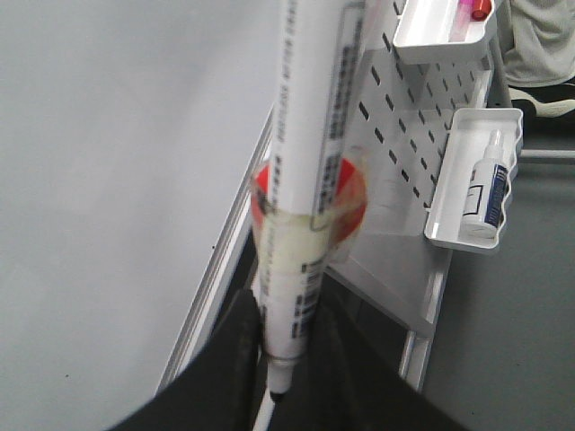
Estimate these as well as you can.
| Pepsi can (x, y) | Pepsi can not visible |
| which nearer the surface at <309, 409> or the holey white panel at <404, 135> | The surface at <309, 409> |
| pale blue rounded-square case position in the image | Not in frame |
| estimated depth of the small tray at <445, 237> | 552 millimeters |
